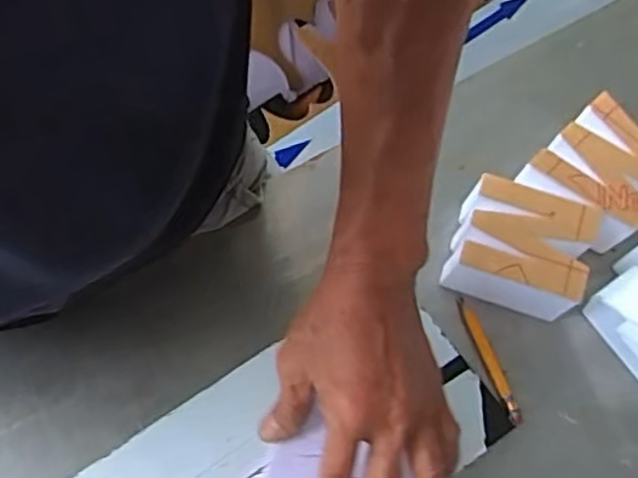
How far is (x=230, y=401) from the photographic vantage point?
17.66 inches

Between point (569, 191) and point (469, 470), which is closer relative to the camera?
point (469, 470)

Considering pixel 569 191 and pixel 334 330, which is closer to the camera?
pixel 334 330

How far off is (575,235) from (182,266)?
29.4cm

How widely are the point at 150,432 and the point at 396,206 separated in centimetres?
21.2

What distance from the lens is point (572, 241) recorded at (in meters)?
0.49

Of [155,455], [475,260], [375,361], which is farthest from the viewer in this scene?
[475,260]

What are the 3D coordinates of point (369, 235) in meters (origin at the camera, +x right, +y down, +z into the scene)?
(0.026, 0.000, 0.391)

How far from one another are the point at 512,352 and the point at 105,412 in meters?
0.28

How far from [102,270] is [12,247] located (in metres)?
0.05

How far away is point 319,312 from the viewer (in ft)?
1.31

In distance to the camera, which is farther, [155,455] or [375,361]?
[155,455]

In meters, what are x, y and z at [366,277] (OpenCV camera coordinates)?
(0.025, 0.023, 0.393)

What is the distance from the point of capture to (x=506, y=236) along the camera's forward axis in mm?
487

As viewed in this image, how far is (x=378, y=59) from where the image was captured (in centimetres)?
38.2

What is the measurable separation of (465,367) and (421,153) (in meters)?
0.17

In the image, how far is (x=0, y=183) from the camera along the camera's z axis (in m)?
0.27

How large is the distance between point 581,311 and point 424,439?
0.583 ft

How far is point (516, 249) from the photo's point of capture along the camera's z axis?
482 mm

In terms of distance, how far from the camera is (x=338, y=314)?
39.4 cm

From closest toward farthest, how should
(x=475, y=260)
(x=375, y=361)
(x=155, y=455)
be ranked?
(x=375, y=361), (x=155, y=455), (x=475, y=260)

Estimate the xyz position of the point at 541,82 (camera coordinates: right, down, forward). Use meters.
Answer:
(0.181, -0.124, 0.632)

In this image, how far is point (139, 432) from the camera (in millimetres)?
433
